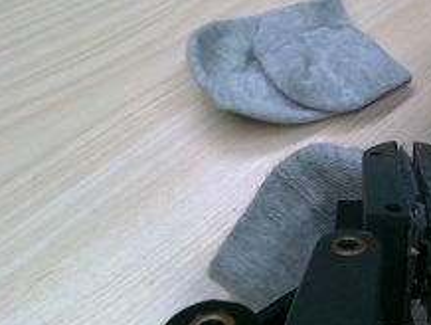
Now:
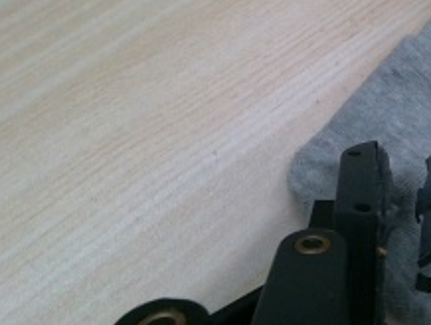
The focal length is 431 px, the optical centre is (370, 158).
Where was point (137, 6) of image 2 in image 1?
[72, 200]
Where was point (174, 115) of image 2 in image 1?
[97, 306]
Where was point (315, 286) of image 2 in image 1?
on the gripper
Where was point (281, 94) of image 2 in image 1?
[194, 276]
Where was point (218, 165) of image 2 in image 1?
out of view
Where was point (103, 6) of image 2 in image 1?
[42, 202]
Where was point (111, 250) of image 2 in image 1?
out of view
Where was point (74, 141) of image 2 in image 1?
out of view
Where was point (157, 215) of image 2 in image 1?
out of view
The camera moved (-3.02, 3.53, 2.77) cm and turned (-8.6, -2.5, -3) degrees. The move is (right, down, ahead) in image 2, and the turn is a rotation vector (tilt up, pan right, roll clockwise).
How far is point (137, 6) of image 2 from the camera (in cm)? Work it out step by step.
Same point in image 1: (72, 200)
Lens distortion: small
Without the rotation = (72, 200) rotated by (8.6, 2.5, 3) degrees = (99, 120)
Parallax in y = 120 - 6 = 114 px
Pixels from centre = 120 - 158 = -38 px
Depth = (focal length * move down - pixels from centre * move ahead) / parallax = (431 * 3.53 - (-38) * 2.77) / 114 = (1521.43 - (-105.26)) / 114 = 1626.69 / 114 = 14.3 cm
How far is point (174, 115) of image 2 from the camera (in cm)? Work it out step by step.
Same point in image 1: (97, 306)
Lens distortion: small
Without the rotation = (97, 306) rotated by (8.6, 2.5, 3) degrees = (127, 221)
Parallax in y = 221 - 115 = 106 px
Pixels from centre = 221 - 158 = 63 px
Depth = (focal length * move down - pixels from centre * move ahead) / parallax = (431 * 3.53 - 63 * 2.77) / 106 = (1521.43 - 174.51) / 106 = 1346.92 / 106 = 12.7 cm
